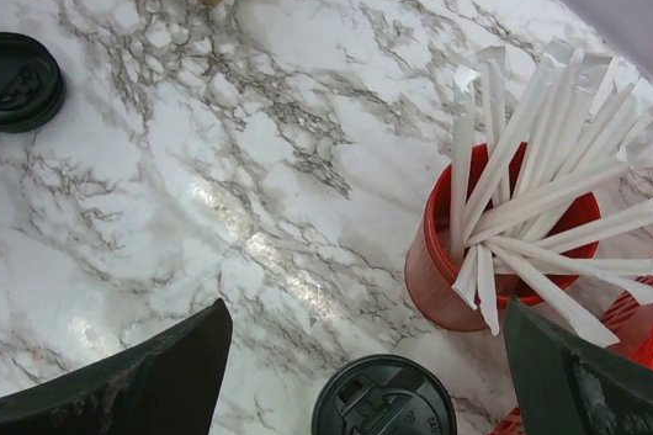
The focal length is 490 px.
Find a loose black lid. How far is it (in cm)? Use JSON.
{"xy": [19, 78], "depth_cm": 44.0}
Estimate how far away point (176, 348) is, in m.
0.112
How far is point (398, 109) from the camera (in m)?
0.481
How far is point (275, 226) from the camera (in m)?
0.441
